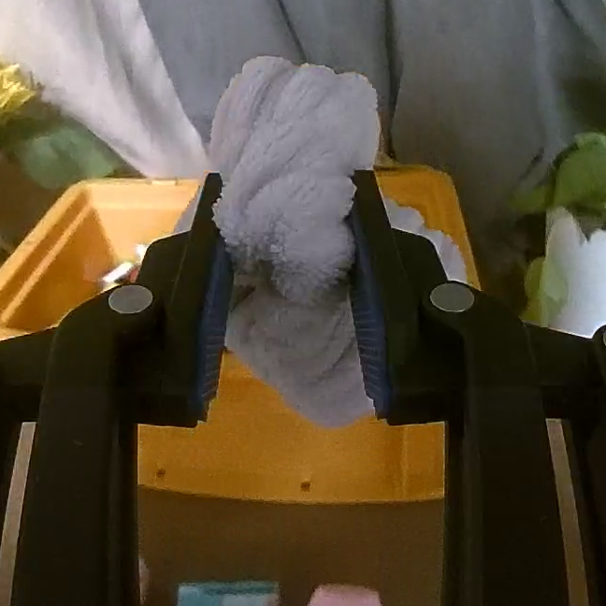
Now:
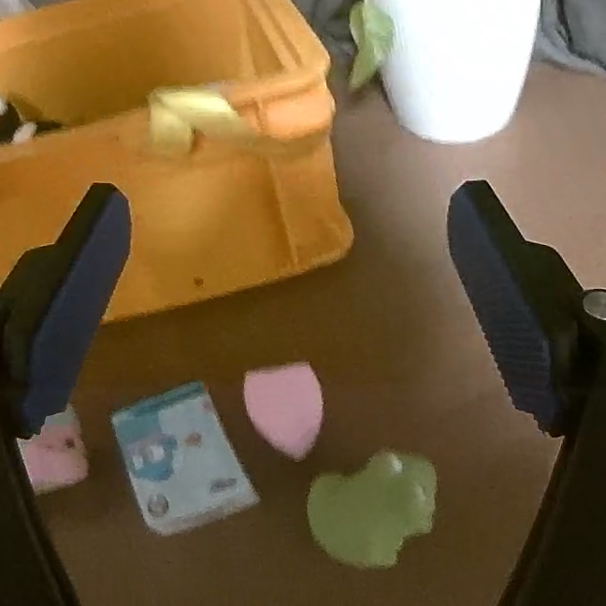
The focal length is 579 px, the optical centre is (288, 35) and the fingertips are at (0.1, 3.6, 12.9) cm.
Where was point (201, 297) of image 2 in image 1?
[303, 500]
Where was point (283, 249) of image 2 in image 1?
[395, 474]
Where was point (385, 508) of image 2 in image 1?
out of view
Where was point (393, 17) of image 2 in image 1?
[570, 273]
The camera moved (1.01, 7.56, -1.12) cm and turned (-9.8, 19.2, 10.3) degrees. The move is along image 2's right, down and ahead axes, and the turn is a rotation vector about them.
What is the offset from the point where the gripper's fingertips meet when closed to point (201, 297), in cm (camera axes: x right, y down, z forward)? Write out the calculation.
In image 1: (303, 500)
Lens distortion: too large to triangulate
Depth ≈ 31.2 cm
Right of the camera ≈ -5.1 cm
Down from the camera ≈ 15.4 cm
From the fingertips = (right, down, depth) − fingertips = (-5.1, 15.4, 31.2) − (0.1, 3.6, 12.9) = (-5.2, 11.8, 18.3) cm
Between the fingers? no
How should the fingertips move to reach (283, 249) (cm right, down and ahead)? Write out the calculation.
In image 1: (395, 474)
Lens distortion: too large to triangulate
Depth ≈ 32.7 cm
Right of the camera ≈ -0.3 cm
Down from the camera ≈ 12.7 cm
From the fingertips = (right, down, depth) − fingertips = (-0.3, 12.7, 32.7) − (0.1, 3.6, 12.9) = (-0.4, 9.1, 19.8) cm
Between the fingers? no
